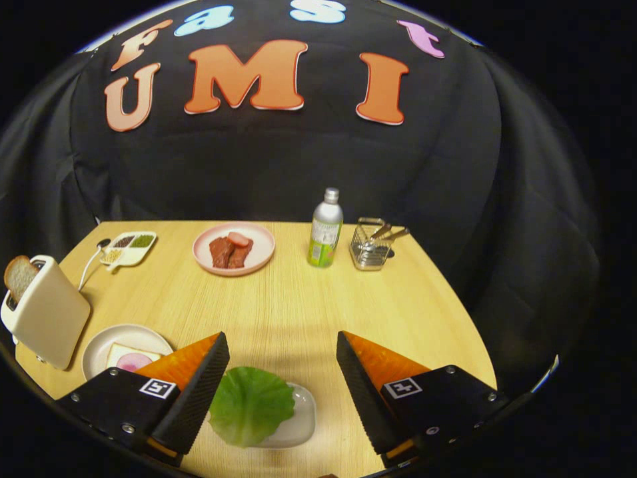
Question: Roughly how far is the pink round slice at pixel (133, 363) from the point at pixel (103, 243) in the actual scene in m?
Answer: The distance is about 0.529 meters.

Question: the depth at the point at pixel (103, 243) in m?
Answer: Approximately 0.443 meters.

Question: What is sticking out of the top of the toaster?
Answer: A slice of bread

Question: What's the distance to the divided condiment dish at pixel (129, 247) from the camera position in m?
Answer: Estimated at 0.436 meters.

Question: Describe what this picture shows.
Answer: A two-fingered gripper with orange and black jaws is over a light wooden table set with food, dishes, a toaster and other items, in front of a black cloth with colourful letters on it.

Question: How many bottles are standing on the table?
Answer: There is one bottle on the table.

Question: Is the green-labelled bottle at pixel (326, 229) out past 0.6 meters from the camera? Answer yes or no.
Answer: no

